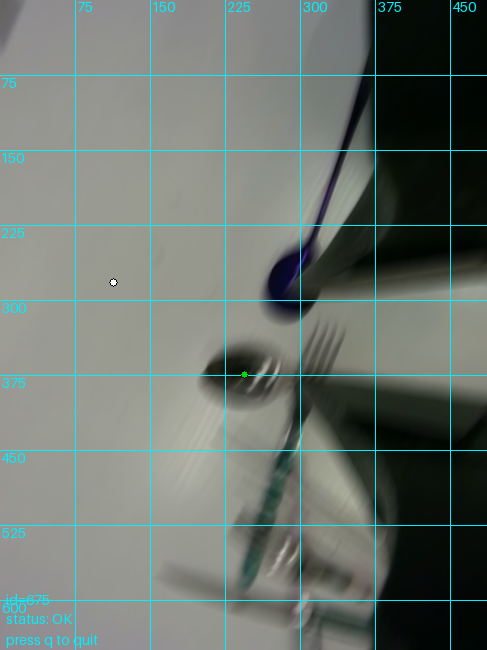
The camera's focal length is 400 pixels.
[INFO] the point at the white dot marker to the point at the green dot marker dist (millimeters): 128
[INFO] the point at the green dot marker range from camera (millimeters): 287
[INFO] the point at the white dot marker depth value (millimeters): 317
